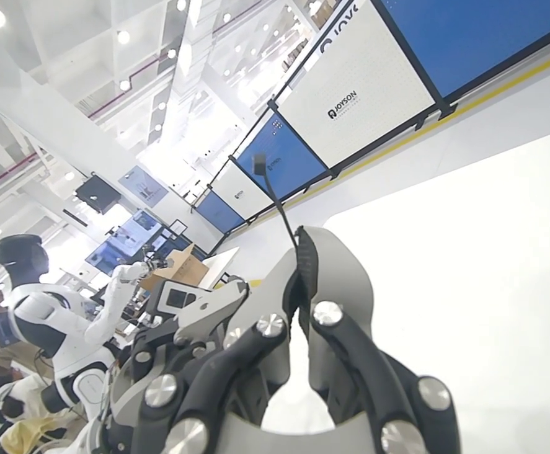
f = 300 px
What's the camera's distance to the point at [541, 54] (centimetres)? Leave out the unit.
166.1
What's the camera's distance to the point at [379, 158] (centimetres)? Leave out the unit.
252.6
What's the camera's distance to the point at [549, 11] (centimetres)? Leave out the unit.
151.3
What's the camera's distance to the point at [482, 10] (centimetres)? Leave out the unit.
167.0
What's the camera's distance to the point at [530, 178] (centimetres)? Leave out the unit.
31.1
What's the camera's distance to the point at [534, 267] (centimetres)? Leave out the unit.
23.6
